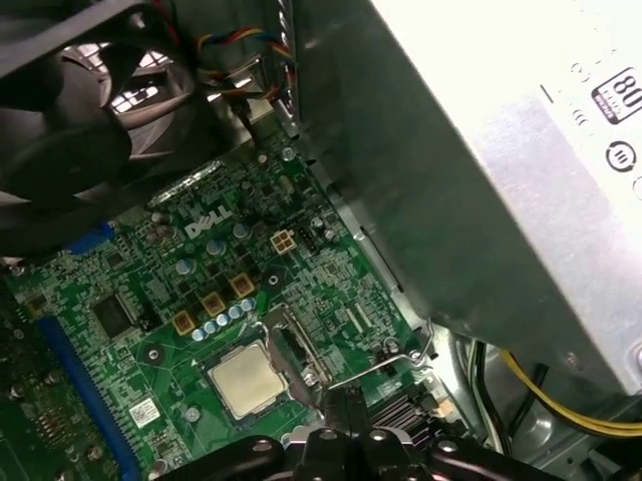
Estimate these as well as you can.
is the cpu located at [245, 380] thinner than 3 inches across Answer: Yep.
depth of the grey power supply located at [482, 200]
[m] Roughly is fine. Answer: I'd say 0.09 meters.
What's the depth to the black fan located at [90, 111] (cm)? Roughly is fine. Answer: 11 centimeters, roughly.
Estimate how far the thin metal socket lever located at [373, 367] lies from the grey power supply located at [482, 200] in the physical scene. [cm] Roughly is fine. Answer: Best guess: 15 centimeters.
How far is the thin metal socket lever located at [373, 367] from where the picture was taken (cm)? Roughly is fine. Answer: 21 centimeters, roughly.
